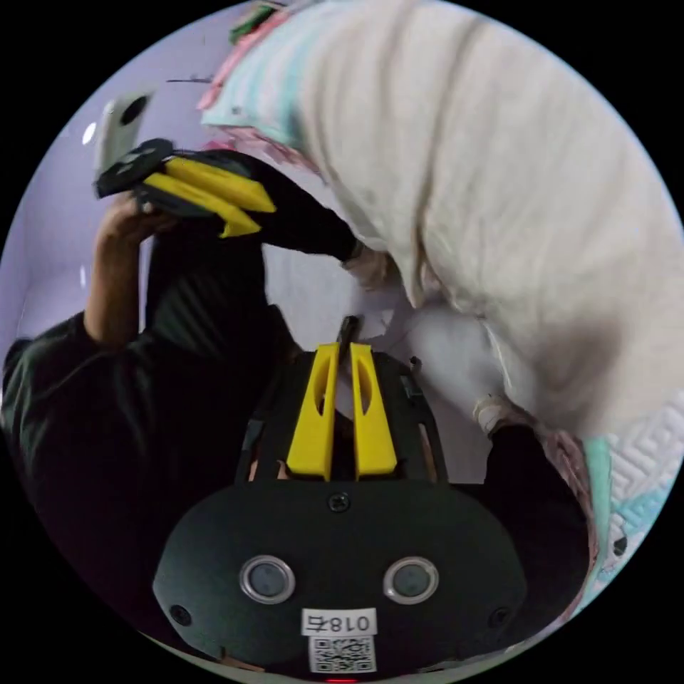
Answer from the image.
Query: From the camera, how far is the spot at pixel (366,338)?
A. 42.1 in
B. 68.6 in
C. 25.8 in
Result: C.
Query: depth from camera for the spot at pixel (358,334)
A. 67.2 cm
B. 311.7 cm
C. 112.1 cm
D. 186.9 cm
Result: A.
